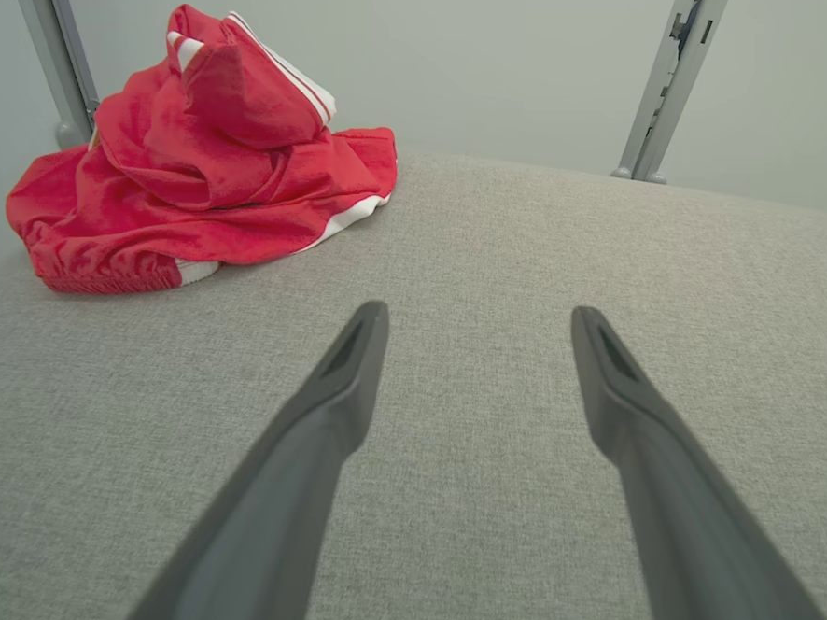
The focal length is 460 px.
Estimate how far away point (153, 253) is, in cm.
25.0
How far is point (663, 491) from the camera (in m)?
0.065
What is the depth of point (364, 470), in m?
0.206
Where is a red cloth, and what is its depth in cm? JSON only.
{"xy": [215, 177], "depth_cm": 26.1}
